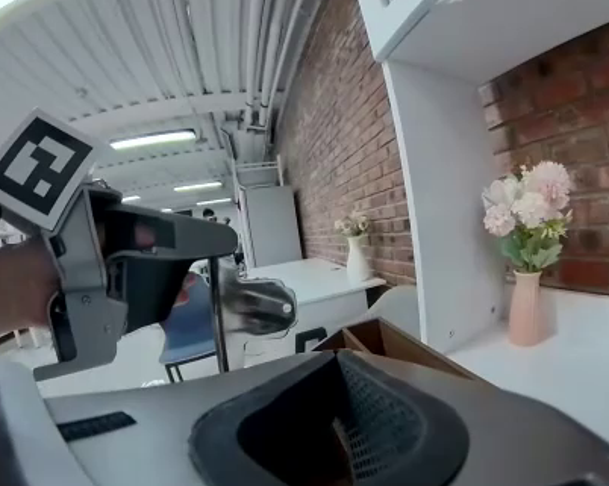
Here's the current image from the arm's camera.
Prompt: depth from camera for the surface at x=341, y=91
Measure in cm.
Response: 109.4 centimetres

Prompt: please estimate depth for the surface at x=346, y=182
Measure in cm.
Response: 123.8 centimetres

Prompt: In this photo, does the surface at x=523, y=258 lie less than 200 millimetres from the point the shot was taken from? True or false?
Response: False

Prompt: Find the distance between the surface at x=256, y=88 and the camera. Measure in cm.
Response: 216.8 centimetres

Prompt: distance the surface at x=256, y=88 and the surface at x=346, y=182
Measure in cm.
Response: 177.2 centimetres

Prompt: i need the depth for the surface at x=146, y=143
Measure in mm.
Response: 2712 millimetres

